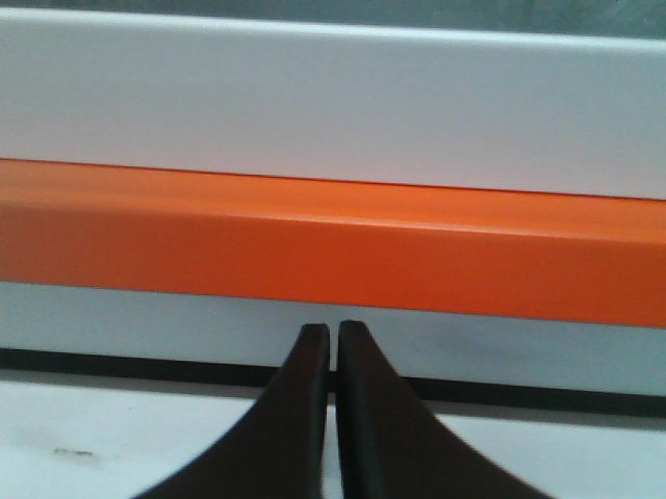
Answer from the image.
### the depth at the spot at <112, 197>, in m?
0.121

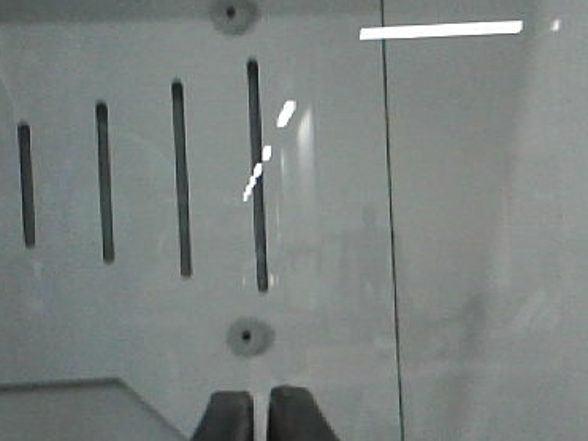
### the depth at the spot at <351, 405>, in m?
1.020

